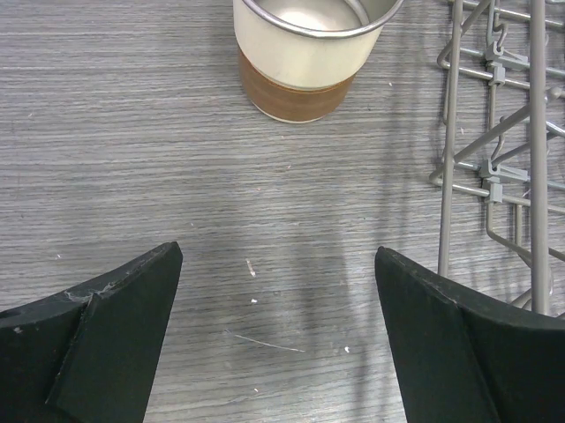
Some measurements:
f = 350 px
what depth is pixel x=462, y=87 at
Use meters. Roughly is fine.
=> 0.23 meters
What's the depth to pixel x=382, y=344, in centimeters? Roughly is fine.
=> 19 centimeters
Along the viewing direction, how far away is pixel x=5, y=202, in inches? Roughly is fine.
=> 7 inches
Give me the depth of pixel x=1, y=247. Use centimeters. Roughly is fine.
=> 18 centimeters
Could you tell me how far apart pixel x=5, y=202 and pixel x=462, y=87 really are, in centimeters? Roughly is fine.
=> 29 centimeters
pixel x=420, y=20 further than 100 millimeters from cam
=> yes
